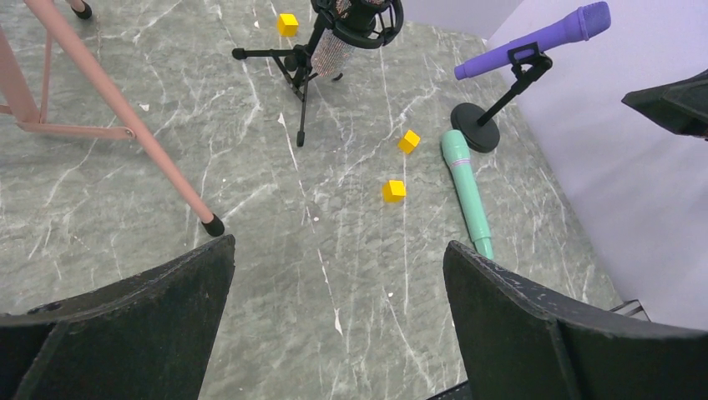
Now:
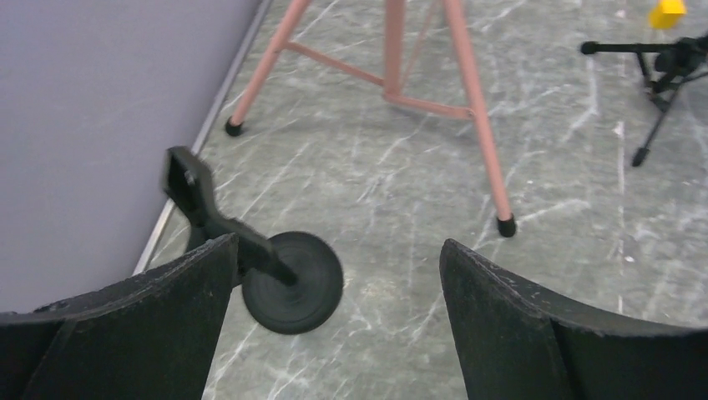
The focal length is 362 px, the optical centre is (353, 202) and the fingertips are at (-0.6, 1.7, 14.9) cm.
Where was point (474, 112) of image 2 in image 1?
[132, 131]
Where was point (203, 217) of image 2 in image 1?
out of view
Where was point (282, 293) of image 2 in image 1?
out of view
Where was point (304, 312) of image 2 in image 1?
out of view
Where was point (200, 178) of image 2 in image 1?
out of view
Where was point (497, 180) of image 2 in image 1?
[186, 188]
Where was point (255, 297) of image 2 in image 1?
out of view
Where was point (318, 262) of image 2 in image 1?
out of view
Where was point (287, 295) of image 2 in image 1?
out of view
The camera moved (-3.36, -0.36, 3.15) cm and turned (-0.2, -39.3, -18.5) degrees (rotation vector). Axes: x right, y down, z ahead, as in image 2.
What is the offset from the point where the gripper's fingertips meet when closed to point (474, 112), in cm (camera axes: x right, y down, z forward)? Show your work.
Match in image 1: (132, 131)
Lens distortion: too large to triangulate
Depth ≈ 30.7 cm
Right of the camera = (x - centre x) · depth / focal length = (474 - 353) · 30.7 / 362 = 10.3 cm
Down from the camera = (y - centre y) · depth / focal length = (112 - 202) · 30.7 / 362 = -7.6 cm
From the fingertips = (right, down, depth) - fingertips = (10.3, -7.6, 30.7) - (-0.6, 1.7, 14.9) = (10.9, -9.3, 15.8) cm
If I closed now, would that point be between the fingertips? no
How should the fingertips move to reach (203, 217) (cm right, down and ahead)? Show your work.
Match in image 1: out of view, so can't triangulate
Depth ≈ 18.2 cm
Right of the camera = (x - centre x) · depth / focal length = (203 - 353) · 18.2 / 362 = -7.5 cm
Down from the camera = (y - centre y) · depth / focal length = (217 - 202) · 18.2 / 362 = 0.8 cm
From the fingertips = (right, down, depth) - fingertips = (-7.5, 0.8, 18.2) - (-0.6, 1.7, 14.9) = (-6.9, -0.9, 3.3) cm
If I closed now, would that point be between the fingertips? no
